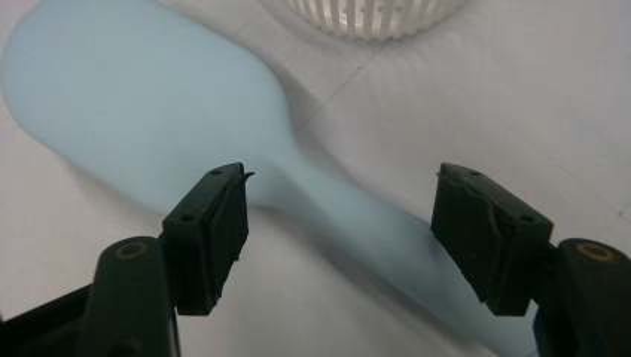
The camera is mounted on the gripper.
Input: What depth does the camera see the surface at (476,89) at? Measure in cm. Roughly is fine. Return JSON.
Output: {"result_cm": 14}
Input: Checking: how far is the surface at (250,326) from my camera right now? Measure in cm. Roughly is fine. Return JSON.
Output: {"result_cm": 13}
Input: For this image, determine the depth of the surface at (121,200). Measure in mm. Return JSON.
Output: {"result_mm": 152}
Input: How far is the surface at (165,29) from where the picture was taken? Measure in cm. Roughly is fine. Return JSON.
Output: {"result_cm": 12}
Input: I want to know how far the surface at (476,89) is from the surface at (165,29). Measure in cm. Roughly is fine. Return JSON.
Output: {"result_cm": 13}
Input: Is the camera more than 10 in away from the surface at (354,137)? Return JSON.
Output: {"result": false}
